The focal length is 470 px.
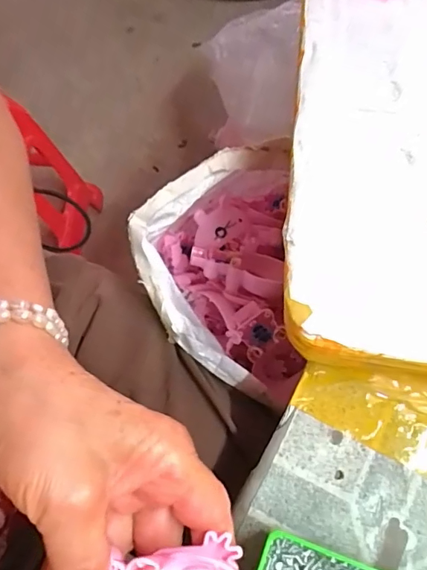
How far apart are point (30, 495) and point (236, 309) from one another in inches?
10.42

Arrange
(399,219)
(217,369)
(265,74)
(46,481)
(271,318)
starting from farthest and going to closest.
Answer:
1. (265,74)
2. (271,318)
3. (217,369)
4. (399,219)
5. (46,481)

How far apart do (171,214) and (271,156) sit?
97 millimetres

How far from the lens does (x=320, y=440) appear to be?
0.254 m

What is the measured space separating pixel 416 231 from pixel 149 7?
4.665ft

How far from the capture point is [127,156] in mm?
1210

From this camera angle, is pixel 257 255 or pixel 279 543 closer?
pixel 279 543

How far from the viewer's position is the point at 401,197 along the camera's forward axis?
28.2cm

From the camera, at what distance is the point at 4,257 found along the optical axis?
8.72 inches

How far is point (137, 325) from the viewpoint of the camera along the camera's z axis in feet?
1.204

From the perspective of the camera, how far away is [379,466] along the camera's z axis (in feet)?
0.809

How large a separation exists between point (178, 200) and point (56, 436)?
0.801 feet

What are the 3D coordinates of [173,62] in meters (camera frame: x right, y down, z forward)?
(-0.098, -0.582, 1.339)

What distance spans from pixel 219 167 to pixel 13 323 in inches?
9.01

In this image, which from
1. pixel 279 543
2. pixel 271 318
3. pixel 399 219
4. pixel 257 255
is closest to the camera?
pixel 279 543

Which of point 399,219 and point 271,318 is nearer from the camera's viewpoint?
point 399,219

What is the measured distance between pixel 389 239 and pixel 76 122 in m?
1.102

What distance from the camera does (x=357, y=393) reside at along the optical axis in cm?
26.2

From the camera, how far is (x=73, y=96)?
1235mm

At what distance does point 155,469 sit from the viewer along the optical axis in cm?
18.7

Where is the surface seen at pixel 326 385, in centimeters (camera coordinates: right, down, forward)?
(6.7, 6.1, 26.5)

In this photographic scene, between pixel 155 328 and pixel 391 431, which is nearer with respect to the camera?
pixel 391 431

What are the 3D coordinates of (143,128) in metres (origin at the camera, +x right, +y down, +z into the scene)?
(-0.162, -0.364, 1.191)
